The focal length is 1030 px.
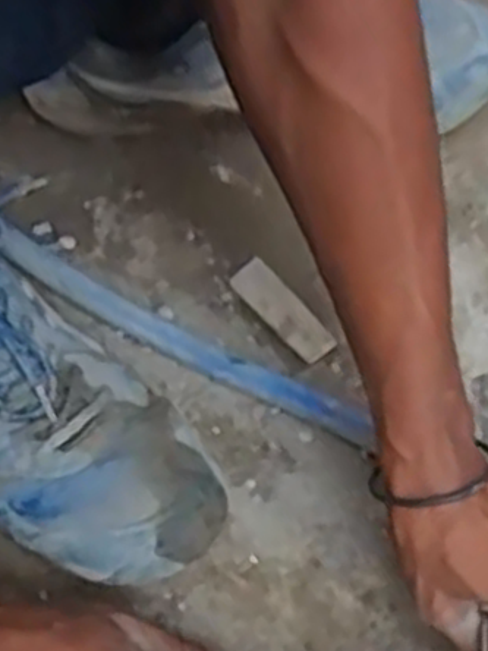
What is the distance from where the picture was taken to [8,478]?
53.9cm

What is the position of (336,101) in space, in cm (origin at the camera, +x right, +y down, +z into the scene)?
(3.4, -7.9, 38.2)

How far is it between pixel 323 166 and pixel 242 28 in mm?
55

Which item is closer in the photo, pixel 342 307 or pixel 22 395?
pixel 342 307

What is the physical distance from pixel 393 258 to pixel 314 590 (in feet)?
0.732

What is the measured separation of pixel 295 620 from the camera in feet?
1.796

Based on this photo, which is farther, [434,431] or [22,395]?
[22,395]

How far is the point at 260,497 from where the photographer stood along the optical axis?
578 mm

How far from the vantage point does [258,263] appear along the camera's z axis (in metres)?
0.629

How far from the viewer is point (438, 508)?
43.7cm

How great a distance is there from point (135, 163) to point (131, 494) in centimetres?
23.4

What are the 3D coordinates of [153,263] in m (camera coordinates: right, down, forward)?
(-0.053, -0.035, 0.635)

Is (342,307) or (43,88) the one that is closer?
(342,307)

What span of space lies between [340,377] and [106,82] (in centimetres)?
20.7

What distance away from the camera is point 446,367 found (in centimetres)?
43.9

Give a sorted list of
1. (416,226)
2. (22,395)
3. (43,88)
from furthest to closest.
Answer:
(43,88) > (22,395) > (416,226)

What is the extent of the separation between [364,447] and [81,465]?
0.510ft

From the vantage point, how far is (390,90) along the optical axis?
1.243 feet

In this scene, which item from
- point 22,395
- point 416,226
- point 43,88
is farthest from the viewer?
point 43,88

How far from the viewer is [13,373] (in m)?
0.529

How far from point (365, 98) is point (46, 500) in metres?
0.271

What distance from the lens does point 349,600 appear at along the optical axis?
1.800 ft

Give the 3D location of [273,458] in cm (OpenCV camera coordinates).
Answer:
(1.6, 7.5, 58.4)
